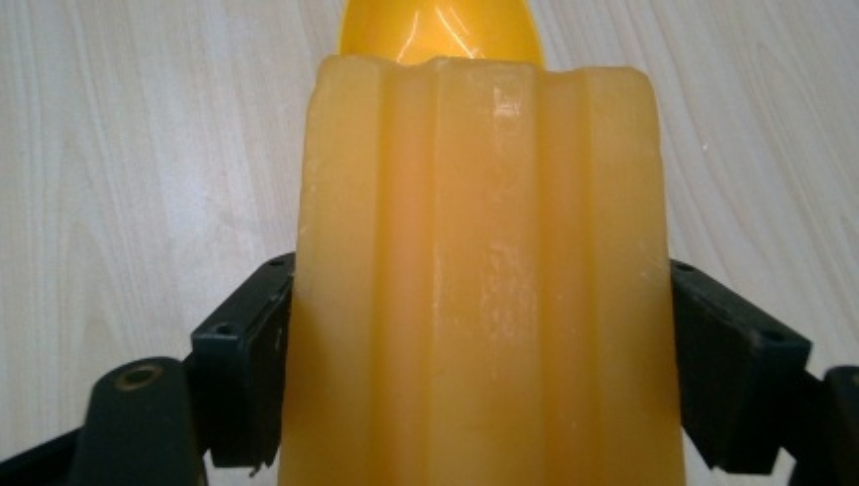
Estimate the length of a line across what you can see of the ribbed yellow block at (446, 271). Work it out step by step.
Real span ≈ 6.6 cm
Endpoints: (296, 271), (667, 271)
Span in the image = 667 − 296 = 371 px
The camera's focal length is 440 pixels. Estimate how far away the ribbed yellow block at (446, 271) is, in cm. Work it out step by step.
Distance from the camera = focal length × real span ÷ span in the image = 440 × 6.6 ÷ 371 = 7.8 cm
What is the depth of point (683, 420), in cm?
7.7
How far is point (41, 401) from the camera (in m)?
0.18
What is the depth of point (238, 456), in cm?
6.8
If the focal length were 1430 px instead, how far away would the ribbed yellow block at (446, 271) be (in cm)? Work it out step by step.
Distance from the camera = focal length × real span ÷ span in the image = 1430 × 6.6 ÷ 371 = 25.4 cm
